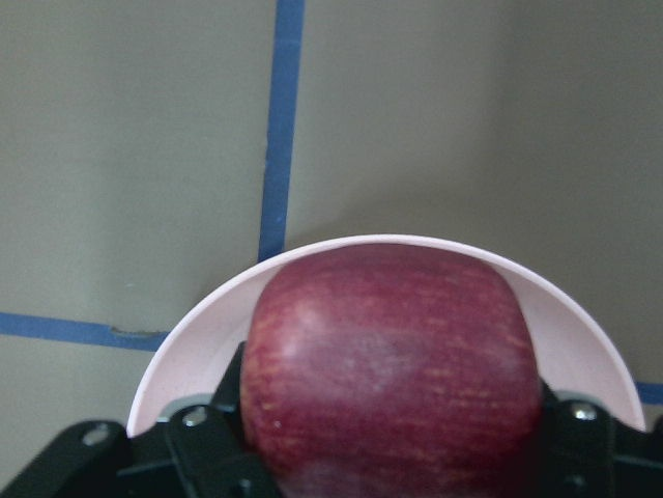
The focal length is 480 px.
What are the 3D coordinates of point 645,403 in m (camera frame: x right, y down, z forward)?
(0.130, 0.065, 0.200)

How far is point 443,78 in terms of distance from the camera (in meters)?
0.184

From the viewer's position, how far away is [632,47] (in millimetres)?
177

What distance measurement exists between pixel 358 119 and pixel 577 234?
0.098 metres

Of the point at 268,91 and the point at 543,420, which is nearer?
the point at 543,420

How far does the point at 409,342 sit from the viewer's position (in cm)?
11.4

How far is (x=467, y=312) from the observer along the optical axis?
0.389 ft

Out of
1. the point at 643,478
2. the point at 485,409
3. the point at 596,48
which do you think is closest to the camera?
the point at 643,478

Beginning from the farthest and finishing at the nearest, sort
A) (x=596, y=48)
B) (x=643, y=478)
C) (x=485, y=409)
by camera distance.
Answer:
(x=596, y=48), (x=485, y=409), (x=643, y=478)

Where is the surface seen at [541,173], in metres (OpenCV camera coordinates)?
(0.080, -0.029, 0.186)

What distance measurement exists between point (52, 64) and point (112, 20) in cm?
3.0

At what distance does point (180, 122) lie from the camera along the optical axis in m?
0.190

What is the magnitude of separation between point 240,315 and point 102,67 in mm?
110

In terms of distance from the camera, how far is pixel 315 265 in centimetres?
13.2

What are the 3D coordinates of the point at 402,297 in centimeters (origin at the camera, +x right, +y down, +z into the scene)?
(1.7, 1.2, 11.9)

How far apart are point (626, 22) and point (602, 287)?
10.1 cm

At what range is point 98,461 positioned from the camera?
0.096 metres

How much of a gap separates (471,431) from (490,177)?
0.109 meters

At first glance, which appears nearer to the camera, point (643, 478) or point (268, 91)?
point (643, 478)

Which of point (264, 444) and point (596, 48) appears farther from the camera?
point (596, 48)

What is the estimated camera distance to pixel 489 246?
7.56 inches

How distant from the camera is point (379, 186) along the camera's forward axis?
190 mm

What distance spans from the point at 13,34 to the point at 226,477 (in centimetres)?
19.2
